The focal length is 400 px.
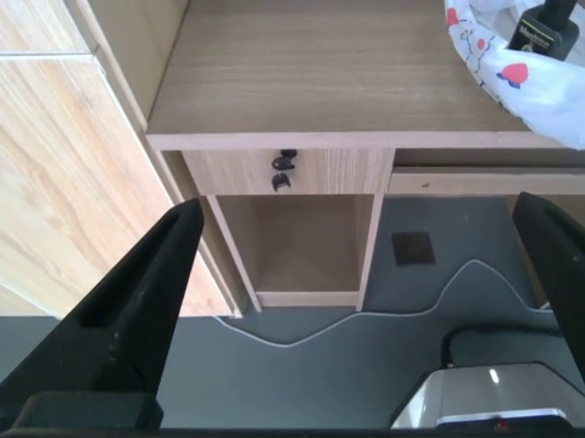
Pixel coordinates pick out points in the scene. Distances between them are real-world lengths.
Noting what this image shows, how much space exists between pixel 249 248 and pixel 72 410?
878mm

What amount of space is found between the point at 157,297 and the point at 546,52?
1.714 feet

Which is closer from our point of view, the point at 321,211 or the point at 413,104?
the point at 413,104

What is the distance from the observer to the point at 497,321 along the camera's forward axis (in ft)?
3.46

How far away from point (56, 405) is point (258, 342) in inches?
41.40

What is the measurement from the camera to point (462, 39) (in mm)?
463

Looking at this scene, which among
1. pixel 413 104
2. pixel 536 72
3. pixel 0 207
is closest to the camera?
pixel 536 72

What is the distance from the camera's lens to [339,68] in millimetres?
568

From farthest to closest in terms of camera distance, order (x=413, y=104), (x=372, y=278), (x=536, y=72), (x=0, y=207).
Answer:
(x=372, y=278) → (x=0, y=207) → (x=413, y=104) → (x=536, y=72)

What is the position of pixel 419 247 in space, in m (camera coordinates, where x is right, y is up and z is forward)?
(0.382, -0.088, 1.191)

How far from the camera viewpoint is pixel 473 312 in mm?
1072

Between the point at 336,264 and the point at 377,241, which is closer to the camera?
the point at 336,264

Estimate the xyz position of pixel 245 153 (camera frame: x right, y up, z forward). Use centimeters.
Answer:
(-6.2, 8.7, 55.2)

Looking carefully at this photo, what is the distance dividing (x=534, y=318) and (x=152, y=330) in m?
1.20

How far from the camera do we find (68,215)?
26.32 inches

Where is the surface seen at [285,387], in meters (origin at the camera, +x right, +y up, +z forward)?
(-0.016, -0.424, 1.007)

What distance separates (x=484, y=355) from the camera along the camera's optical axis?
101.8cm

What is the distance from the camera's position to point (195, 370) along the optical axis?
1048 millimetres

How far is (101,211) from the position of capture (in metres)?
0.66

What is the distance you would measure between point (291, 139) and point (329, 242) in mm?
601

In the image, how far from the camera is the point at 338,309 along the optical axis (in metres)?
1.11

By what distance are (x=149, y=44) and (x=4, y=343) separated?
40.83 inches
